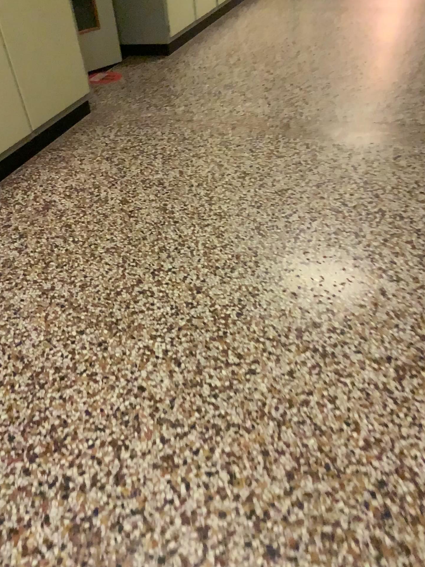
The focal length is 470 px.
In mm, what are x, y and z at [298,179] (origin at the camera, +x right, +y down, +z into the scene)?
(431, -520, 2343)

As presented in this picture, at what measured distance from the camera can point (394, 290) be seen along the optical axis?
166cm

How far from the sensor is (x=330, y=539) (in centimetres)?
107

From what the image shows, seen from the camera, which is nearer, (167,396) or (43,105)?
(167,396)

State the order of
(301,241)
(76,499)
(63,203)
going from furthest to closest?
(63,203) > (301,241) > (76,499)

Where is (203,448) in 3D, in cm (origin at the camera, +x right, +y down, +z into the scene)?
(-2, 44, 127)

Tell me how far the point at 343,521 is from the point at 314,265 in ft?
3.12

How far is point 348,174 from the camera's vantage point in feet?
7.69

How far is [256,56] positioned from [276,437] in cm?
361

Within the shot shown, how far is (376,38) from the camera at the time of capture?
4.21 m

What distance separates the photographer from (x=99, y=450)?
128 cm

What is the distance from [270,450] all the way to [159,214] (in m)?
1.26

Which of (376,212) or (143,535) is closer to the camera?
(143,535)

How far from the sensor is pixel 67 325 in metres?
1.65

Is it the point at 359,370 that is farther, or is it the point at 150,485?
the point at 359,370

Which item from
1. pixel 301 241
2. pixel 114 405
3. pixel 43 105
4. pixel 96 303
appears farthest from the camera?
pixel 43 105

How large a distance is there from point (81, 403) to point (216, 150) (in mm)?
1721

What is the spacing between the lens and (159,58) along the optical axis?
4.11 metres

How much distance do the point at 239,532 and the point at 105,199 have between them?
167 cm

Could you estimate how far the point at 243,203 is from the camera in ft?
7.21

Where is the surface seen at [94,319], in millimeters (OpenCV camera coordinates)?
(-418, 126, 1672)

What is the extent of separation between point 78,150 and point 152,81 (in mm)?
1262

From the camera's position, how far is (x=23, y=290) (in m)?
1.82
